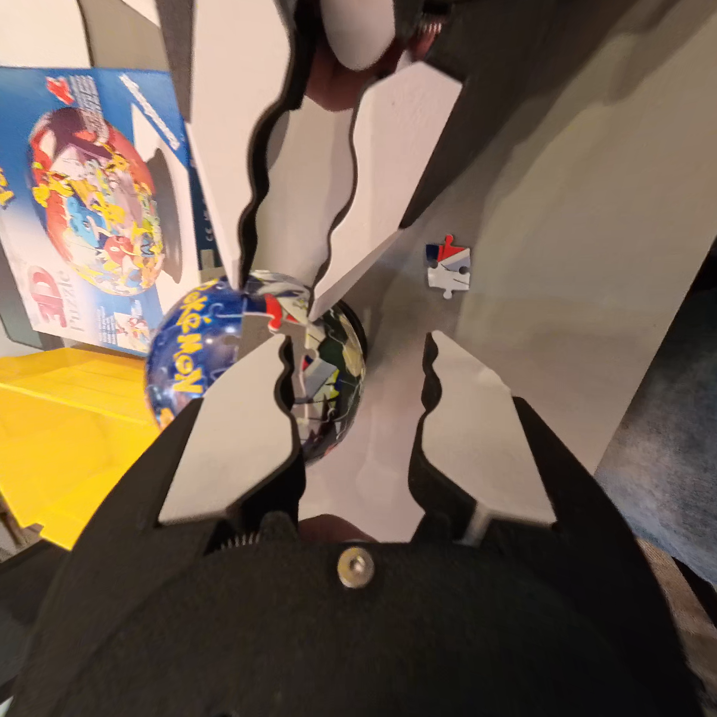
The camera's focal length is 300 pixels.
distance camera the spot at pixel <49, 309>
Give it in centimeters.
roughly 26.5 cm
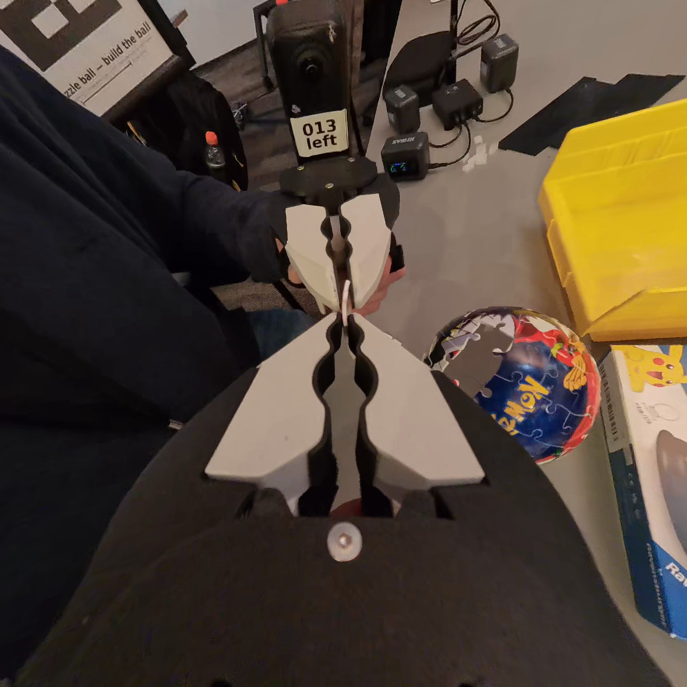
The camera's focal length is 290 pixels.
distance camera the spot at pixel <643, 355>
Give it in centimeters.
roughly 23.4 cm
